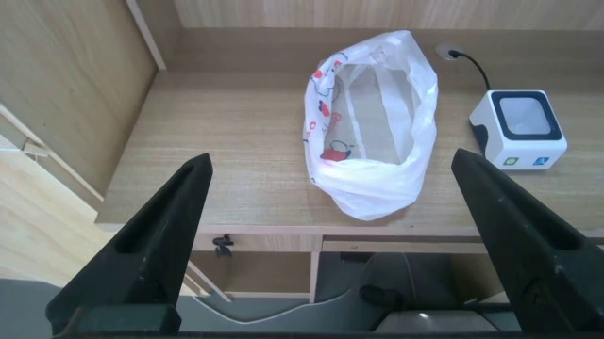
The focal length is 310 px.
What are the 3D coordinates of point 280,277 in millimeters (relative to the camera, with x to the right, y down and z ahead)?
(-61, 313, 977)

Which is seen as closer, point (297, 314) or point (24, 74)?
point (24, 74)

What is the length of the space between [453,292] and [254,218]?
0.913 meters

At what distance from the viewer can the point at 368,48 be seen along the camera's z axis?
0.552 meters

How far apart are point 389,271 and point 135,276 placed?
112.9cm

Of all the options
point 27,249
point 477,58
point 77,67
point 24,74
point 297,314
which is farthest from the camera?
point 297,314

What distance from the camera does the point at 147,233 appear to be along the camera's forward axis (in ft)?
0.290

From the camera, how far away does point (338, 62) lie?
539mm

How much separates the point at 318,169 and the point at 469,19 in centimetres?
54.8

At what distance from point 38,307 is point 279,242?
1.063 metres

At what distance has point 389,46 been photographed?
0.558m

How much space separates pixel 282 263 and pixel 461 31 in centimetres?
78.6

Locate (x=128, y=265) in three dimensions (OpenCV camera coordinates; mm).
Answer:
(-41, 21, 76)

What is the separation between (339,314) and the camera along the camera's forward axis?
102.8cm

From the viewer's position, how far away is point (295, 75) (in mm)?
601

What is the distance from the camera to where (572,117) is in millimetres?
548

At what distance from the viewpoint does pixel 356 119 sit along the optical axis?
53.7cm

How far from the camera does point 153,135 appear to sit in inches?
20.38

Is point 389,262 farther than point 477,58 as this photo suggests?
Yes

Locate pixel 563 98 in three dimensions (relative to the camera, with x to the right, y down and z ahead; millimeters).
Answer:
(483, -145, 574)

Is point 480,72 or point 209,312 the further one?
point 209,312

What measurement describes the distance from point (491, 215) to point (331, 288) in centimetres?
104.1

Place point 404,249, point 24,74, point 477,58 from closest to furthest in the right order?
1. point 24,74
2. point 404,249
3. point 477,58
